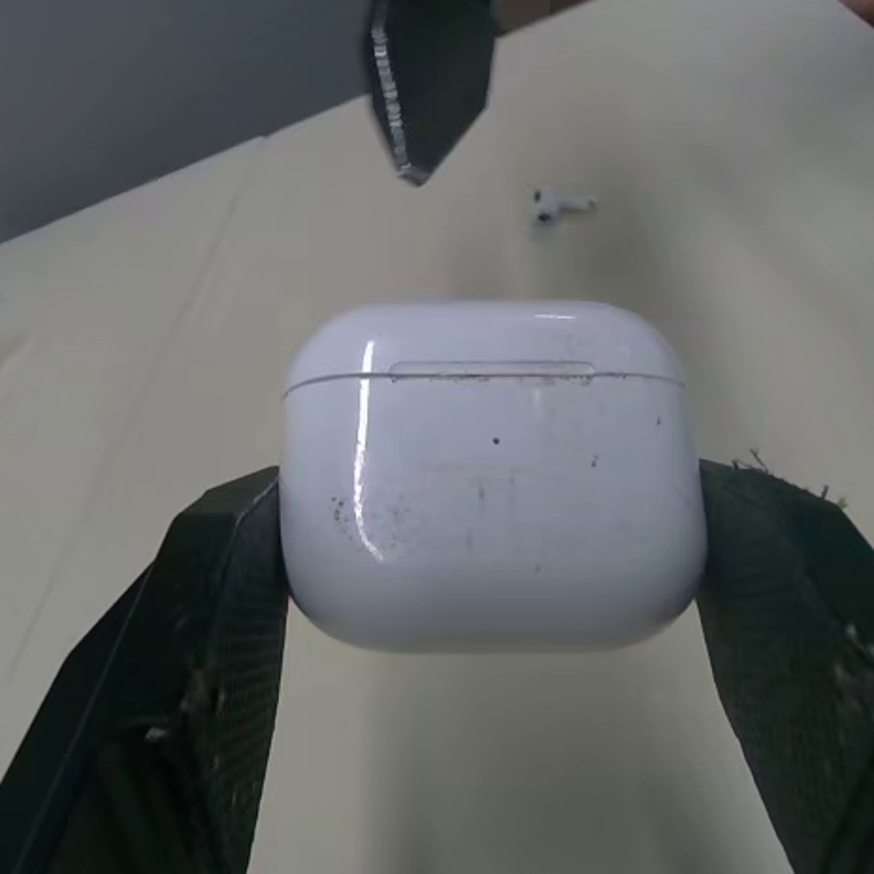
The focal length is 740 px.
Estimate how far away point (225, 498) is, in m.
0.089
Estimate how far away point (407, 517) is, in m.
0.081
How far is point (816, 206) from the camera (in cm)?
28.1
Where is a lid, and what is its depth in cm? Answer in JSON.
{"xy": [483, 338], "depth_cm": 9.1}
